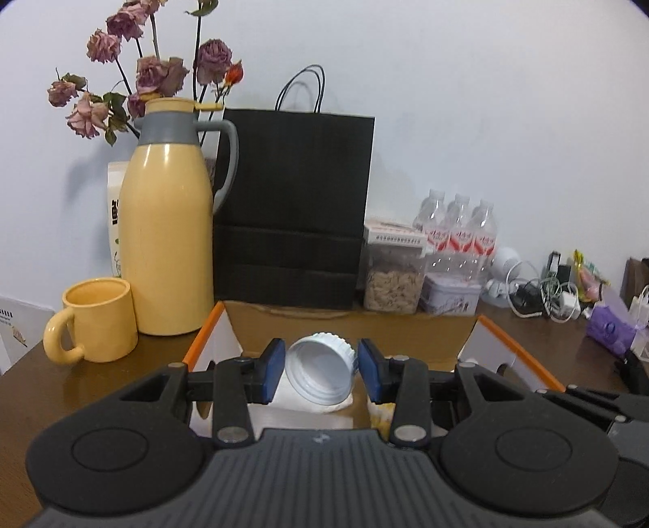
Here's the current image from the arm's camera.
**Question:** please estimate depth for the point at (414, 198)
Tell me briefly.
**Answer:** Approximately 59.9 cm.

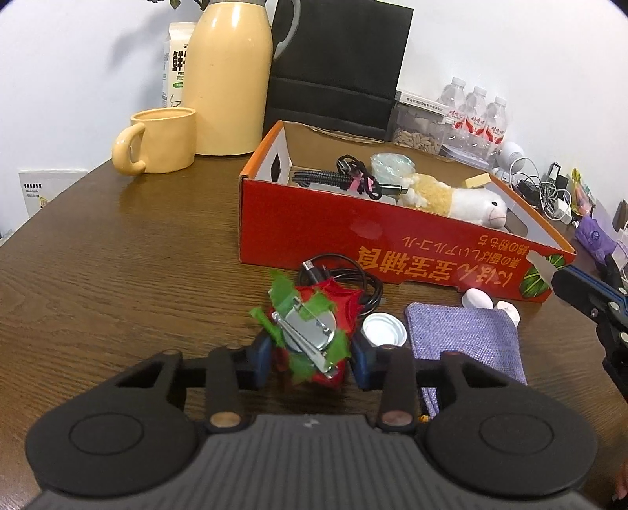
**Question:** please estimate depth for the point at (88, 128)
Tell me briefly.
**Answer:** Approximately 59.8 cm.

